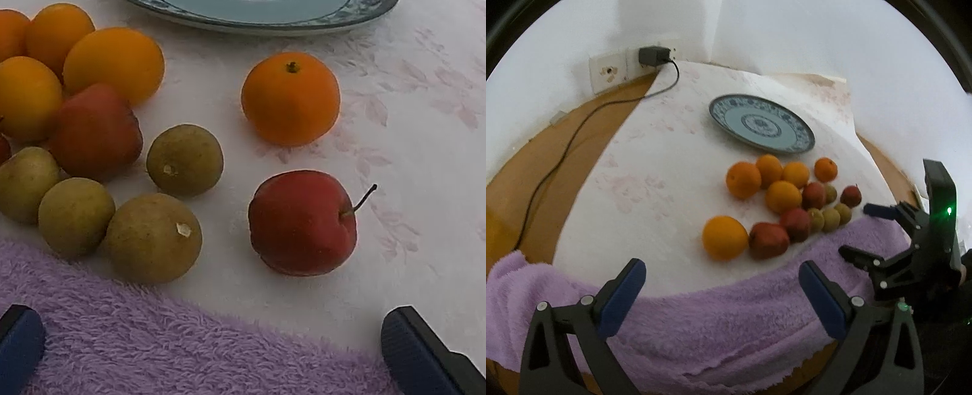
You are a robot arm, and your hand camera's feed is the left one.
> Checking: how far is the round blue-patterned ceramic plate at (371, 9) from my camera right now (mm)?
About 190 millimetres.
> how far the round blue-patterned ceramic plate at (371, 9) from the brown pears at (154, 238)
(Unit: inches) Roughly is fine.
About 7 inches.
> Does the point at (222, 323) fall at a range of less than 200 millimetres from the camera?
Yes.
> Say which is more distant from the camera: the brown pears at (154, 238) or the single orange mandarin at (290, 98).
The single orange mandarin.
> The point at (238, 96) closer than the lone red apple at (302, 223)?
No.
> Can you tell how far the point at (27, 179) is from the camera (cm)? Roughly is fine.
About 11 centimetres.
